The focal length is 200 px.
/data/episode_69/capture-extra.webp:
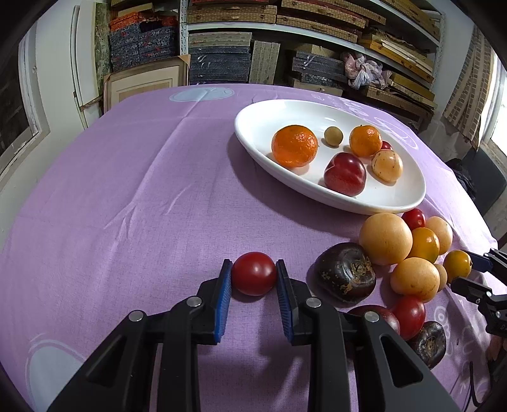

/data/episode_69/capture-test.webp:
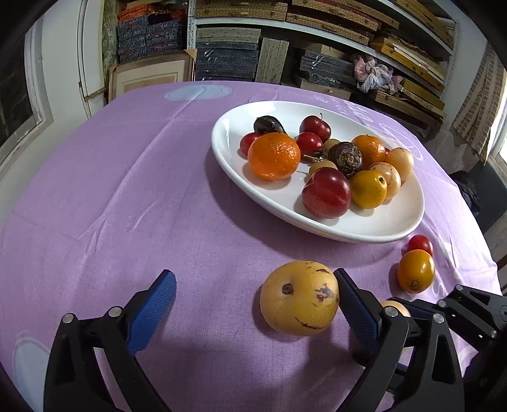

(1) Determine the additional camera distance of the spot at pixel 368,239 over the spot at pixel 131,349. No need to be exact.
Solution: 6 cm.
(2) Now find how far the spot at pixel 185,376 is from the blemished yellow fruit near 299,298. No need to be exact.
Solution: 9 cm.
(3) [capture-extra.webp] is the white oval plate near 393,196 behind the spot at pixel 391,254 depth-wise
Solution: Yes.
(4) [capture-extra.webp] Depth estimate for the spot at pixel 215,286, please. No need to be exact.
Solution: 9 cm.
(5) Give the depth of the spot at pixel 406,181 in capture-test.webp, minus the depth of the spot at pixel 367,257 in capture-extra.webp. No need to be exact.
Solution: 7 cm.
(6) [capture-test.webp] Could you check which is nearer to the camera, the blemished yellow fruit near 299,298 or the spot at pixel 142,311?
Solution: The spot at pixel 142,311.
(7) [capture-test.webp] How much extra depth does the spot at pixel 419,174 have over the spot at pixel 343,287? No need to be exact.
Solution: 18 cm.
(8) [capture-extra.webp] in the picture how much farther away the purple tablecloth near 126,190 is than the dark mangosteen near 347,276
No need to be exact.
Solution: 6 cm.
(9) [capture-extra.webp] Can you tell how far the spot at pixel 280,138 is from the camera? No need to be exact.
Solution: 17 cm.
